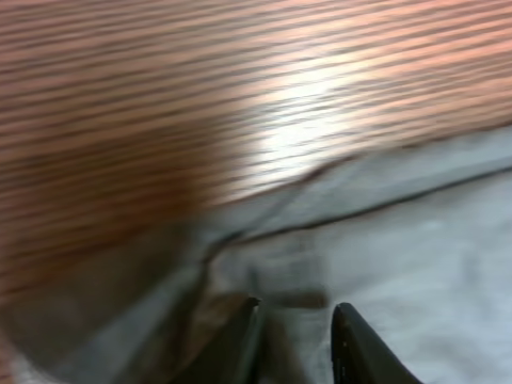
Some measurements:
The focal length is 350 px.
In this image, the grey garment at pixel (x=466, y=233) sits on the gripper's right.
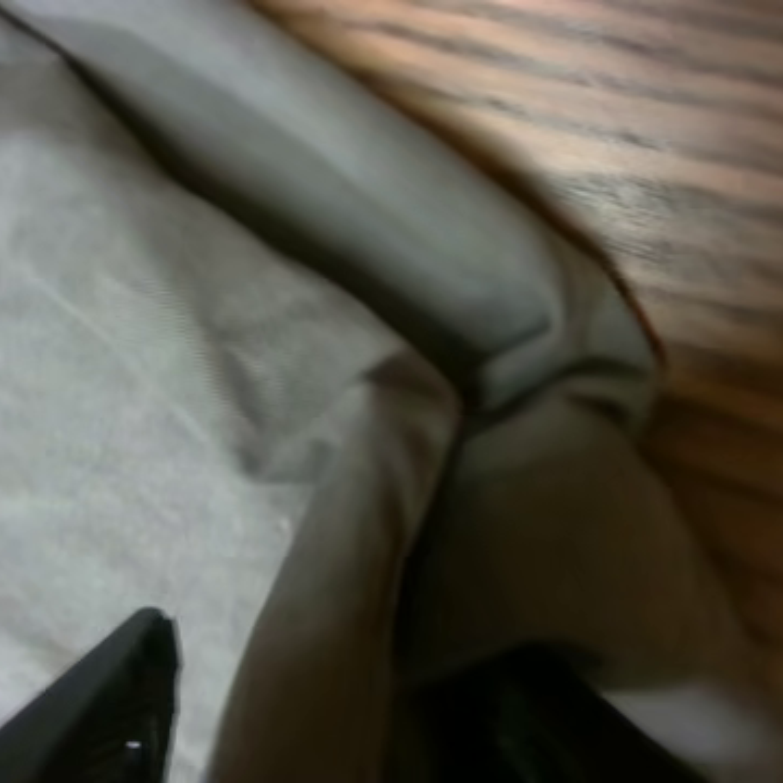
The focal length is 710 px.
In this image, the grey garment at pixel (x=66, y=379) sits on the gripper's left.
